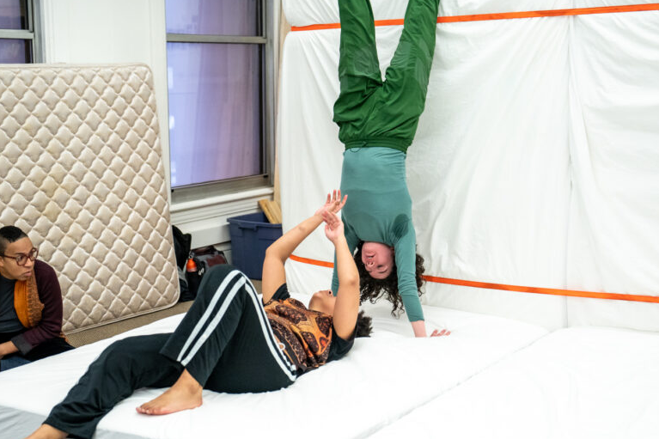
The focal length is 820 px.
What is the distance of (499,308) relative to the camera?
3.23m

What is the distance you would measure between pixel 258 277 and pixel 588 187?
246 centimetres

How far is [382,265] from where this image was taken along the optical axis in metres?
3.06

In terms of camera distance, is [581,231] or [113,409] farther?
[581,231]

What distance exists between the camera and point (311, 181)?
3.70m

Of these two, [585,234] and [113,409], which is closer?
[113,409]

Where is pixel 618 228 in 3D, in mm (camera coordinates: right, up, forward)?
(1037, -34, 2983)

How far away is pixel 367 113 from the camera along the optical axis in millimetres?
3231

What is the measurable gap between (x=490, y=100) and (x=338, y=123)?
617mm

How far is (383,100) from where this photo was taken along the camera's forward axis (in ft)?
10.4

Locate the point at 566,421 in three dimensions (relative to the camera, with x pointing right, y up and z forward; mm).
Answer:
(619, -527, 2167)

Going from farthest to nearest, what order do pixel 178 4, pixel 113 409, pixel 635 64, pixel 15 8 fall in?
pixel 178 4 → pixel 15 8 → pixel 635 64 → pixel 113 409

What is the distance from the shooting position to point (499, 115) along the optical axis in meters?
3.17

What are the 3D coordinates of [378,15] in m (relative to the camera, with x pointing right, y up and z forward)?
(0.20, 0.84, 3.38)

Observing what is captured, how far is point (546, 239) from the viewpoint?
3.12 m

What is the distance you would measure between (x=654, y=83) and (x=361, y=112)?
1.07m

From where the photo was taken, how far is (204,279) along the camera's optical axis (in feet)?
7.38

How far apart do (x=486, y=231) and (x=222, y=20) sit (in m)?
2.74

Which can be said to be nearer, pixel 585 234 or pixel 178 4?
pixel 585 234

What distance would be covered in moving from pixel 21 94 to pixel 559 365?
8.38 ft

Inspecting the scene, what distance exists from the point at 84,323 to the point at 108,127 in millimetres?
957

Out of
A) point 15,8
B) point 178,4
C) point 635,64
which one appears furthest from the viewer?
point 178,4

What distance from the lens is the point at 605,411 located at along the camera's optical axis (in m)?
2.23
